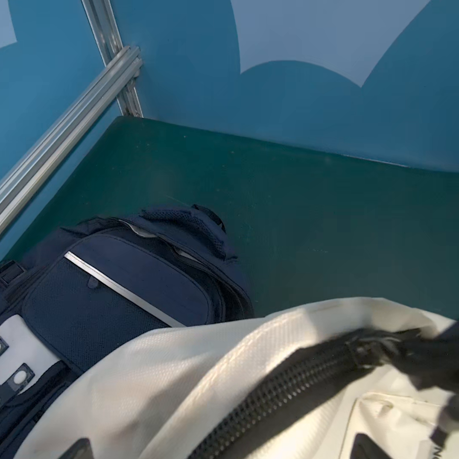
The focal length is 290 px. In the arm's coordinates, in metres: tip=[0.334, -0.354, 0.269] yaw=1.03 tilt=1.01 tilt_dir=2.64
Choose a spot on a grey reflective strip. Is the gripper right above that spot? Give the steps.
Grey reflective strip: pixel (72, 257)
Where the gripper would land: (238, 442)
Offset right in the picture: about -0.210 m
Offset up in the picture: about 0.197 m
Picture right, in the arm's axes = (cos(yaw), sin(yaw)) = (cos(1.03), sin(1.03)) = (0.515, 0.857)
Picture up, in the arm's axes = (-sin(yaw), cos(yaw)) = (-0.857, 0.515)
Move = offset right * picture right + offset up * picture up = -0.210 * (0.515, 0.857) + 0.197 * (-0.857, 0.515) = (-0.277, -0.079) m
Target = tip + move = (0.334, -0.354) + (-0.277, -0.079) = (0.057, -0.433) m
Distance to move = sqrt((-0.277)^2 + (-0.079)^2) = 0.288 m
Lined up (within 0.02 m)? 0.288 >= 0.02, so no
